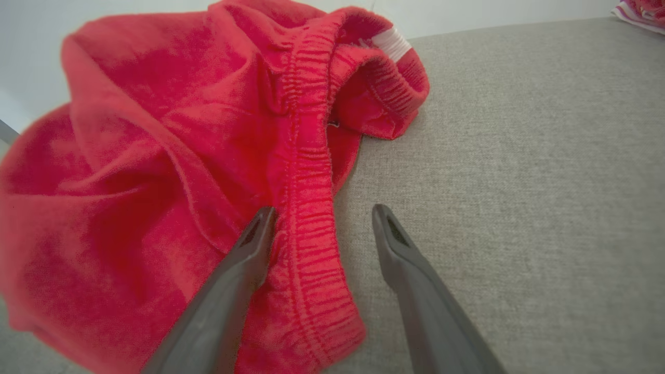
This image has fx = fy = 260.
What's the depth to the point at (422, 303)? Report lengths in cm.
=> around 6.8 centimetres
What distance is the point at (450, 340) from the camera at? Report lengths in cm.
=> around 5.9 centimetres
is the point at (581, 88) nearer to camera compared to the point at (453, 80)
=> yes
When you look at this picture and think about how far things are from the camera, which would you say is nearer, the point at (428, 16) or the point at (442, 320)?
=> the point at (442, 320)
Find the depth of the point at (564, 102). Report lengths in cm.
=> around 13.0 centimetres
